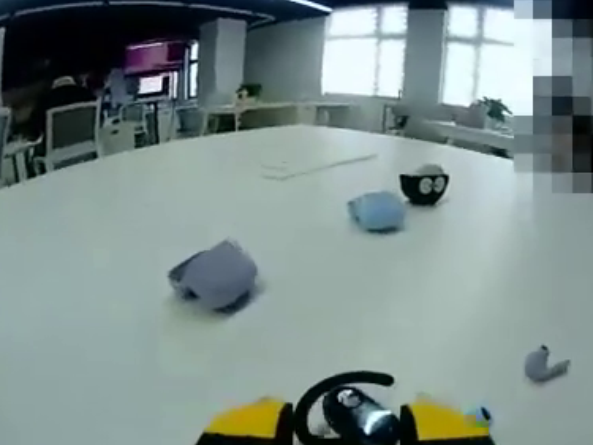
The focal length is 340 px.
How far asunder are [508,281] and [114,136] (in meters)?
3.115

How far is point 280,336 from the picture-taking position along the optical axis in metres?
0.189

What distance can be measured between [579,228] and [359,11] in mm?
5685

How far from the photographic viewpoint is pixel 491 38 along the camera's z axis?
11.746ft

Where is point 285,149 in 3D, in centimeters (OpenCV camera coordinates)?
(-2.9, -17.3, 78.6)

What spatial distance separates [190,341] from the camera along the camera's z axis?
7.23 inches

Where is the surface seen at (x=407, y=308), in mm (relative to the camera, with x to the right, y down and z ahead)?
(74, 58, 212)

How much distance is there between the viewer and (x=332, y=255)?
28.3cm

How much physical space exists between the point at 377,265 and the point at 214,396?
17.2 centimetres

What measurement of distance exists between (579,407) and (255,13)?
675.1 centimetres

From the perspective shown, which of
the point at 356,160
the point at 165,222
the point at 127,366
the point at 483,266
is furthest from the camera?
the point at 356,160

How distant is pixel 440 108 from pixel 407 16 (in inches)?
63.43

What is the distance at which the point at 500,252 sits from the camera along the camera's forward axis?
0.933ft

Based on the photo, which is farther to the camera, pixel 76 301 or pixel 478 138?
pixel 478 138

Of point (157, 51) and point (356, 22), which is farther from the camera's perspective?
point (356, 22)

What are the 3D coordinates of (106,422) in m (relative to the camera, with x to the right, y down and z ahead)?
(-0.098, 0.093, 0.123)

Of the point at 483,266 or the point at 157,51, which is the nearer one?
the point at 483,266

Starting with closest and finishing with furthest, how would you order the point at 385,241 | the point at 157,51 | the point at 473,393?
the point at 473,393 < the point at 385,241 < the point at 157,51

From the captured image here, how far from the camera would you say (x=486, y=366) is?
0.153 metres

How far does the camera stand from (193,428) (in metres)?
0.127

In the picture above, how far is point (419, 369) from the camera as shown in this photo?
15.7cm

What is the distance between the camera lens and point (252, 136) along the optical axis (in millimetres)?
1013

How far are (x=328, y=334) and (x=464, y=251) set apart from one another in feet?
0.589
